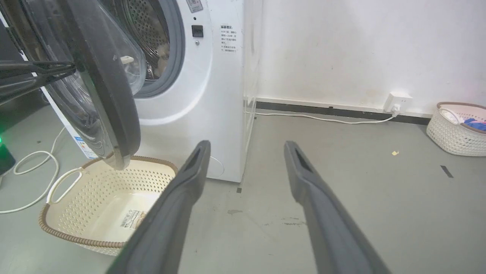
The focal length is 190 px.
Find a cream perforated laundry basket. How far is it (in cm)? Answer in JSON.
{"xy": [95, 215], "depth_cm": 55.0}
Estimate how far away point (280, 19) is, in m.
0.780
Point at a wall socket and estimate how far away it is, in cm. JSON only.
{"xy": [399, 98], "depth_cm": 87.6}
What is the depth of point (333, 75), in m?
0.880
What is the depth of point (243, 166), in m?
0.627
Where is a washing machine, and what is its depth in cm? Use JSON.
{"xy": [157, 94], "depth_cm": 49.4}
